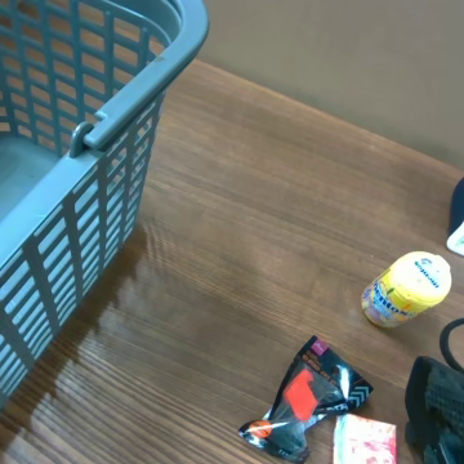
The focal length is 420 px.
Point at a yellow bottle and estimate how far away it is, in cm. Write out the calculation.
Pixel: (411, 288)
Endpoints: (364, 311), (447, 264)
Span in pixels = √((447 − 364)² + (311 − 264)²) = 95 px
Real span ≈ 10.5 cm
Depth = focal length × real span ÷ span in pixels = 420 × 10.5 ÷ 95 = 46.4 cm
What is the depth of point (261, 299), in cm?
49.4
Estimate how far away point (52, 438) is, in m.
0.391
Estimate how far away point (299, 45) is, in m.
0.639
